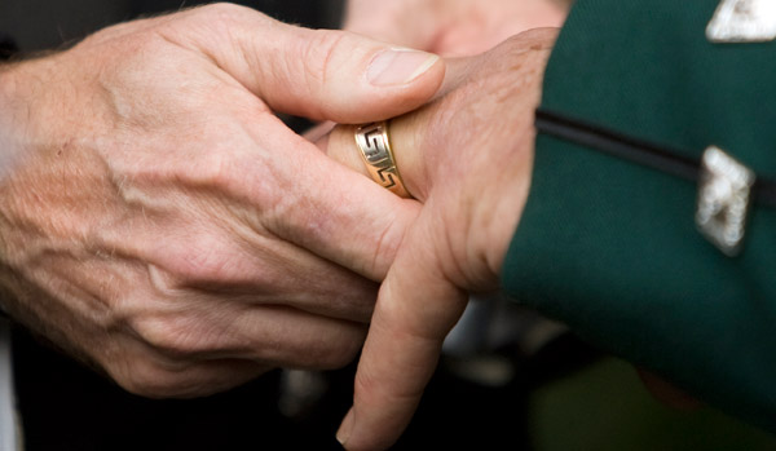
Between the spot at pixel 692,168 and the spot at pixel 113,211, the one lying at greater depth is the spot at pixel 113,211.
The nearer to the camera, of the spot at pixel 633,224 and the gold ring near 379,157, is the spot at pixel 633,224.
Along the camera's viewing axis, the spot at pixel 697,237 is 9 inches out.
